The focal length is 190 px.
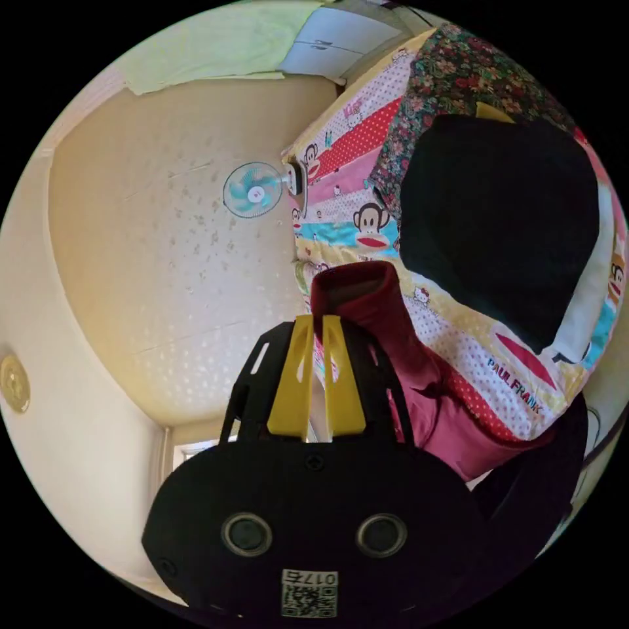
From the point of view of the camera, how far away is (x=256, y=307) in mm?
1572

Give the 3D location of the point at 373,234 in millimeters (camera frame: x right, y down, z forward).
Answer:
(196, -276, 539)

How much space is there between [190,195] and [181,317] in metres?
0.979

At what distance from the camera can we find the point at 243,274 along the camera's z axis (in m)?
1.396

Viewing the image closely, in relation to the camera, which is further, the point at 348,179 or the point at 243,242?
the point at 243,242

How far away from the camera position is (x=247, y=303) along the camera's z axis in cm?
152.6

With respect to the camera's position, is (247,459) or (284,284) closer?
(247,459)

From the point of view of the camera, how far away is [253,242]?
130.5 cm

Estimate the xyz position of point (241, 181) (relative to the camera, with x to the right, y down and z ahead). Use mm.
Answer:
(-393, -776, 812)

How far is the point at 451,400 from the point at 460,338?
0.167 m

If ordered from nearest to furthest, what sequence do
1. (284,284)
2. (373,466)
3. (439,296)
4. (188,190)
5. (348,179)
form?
(373,466)
(439,296)
(348,179)
(188,190)
(284,284)

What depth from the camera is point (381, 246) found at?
522 millimetres

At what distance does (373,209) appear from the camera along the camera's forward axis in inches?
19.49

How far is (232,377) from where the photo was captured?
183.2 cm

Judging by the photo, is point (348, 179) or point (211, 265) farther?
point (211, 265)

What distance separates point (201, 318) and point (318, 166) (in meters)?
1.418

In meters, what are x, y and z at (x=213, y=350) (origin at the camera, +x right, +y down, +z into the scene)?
(-0.942, 0.286, 1.620)

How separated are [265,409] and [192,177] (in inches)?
62.05

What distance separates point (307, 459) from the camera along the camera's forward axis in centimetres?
4.6

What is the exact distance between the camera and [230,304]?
1.474 meters

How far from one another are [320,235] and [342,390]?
102.7cm

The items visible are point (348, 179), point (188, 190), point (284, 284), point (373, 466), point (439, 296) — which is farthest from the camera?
point (284, 284)

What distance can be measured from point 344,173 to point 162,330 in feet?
5.797
